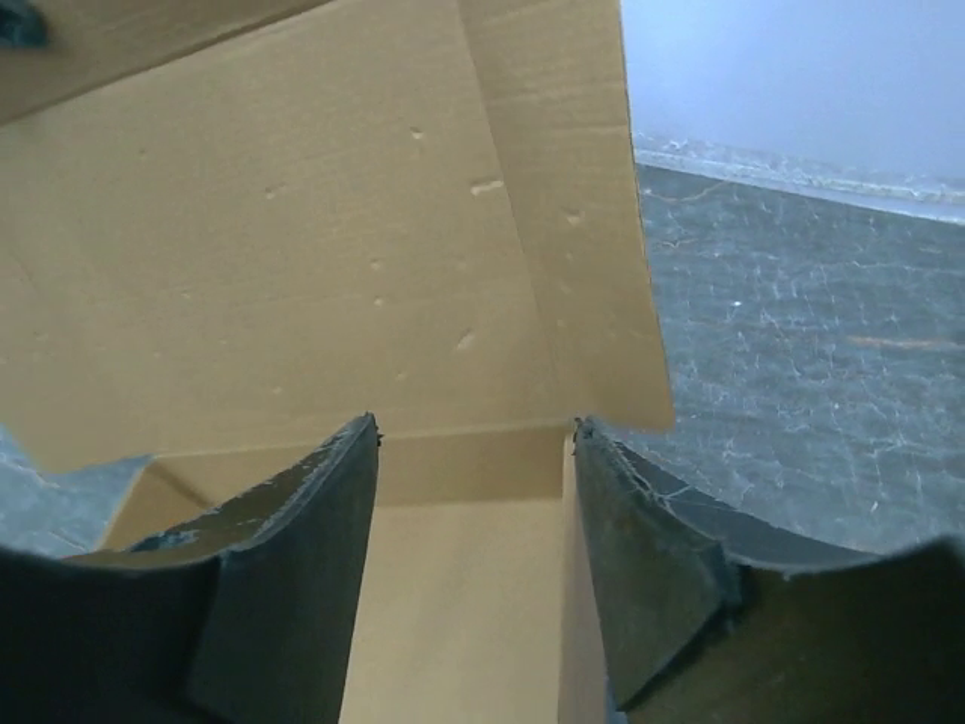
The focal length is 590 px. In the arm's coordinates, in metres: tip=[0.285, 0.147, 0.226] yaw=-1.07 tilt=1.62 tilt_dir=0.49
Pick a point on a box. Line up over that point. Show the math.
Box: at (293, 217)
Going straight down, the gripper lands at: (525, 665)
Gap right in the image: about -0.071 m
Gap up in the image: about 0.107 m
Image right, in the arm's axes = (cos(yaw), sin(yaw)) = (cos(-1.07), sin(-1.07)) = (0.480, -0.877)
Image up, in the arm's axes = (-sin(yaw), cos(yaw)) = (0.877, 0.480)
Move = gap right * image right + gap up * image up = -0.071 * (0.480, -0.877) + 0.107 * (0.877, 0.480) = (0.060, 0.114) m
Target = tip + move = (0.285, 0.147) + (0.060, 0.114) = (0.345, 0.261) m
Distance to move = sqrt(0.060^2 + 0.114^2) = 0.129 m
Lined up before the move (within 0.02 m)? 0.129 >= 0.02, so no
